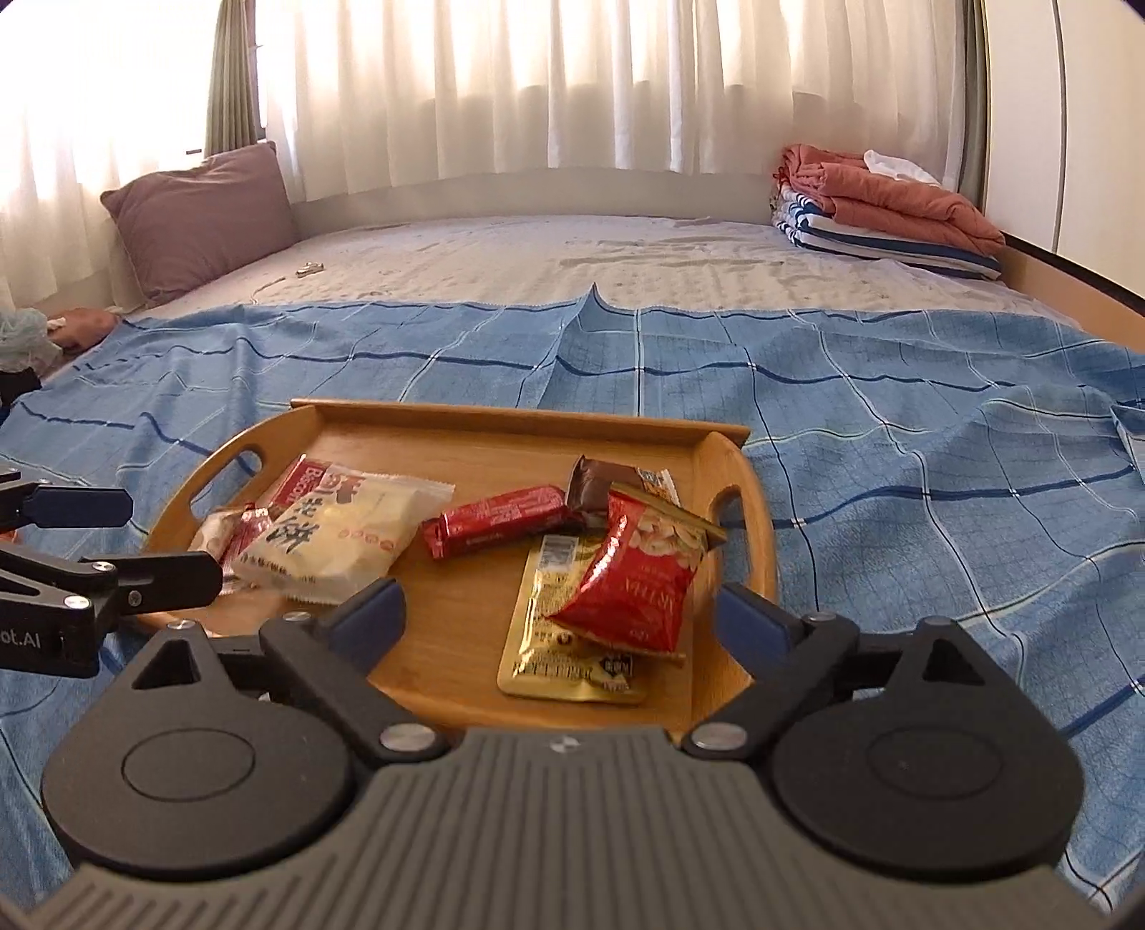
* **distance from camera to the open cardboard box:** No open cardboard box visible.
* **red nut bag pixel:** [637, 573]
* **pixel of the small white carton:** Not found.
* **red bar pixel:** [502, 519]
* **mauve pillow (x, y):** [201, 215]
* **pixel of the gold sachet:** [549, 630]
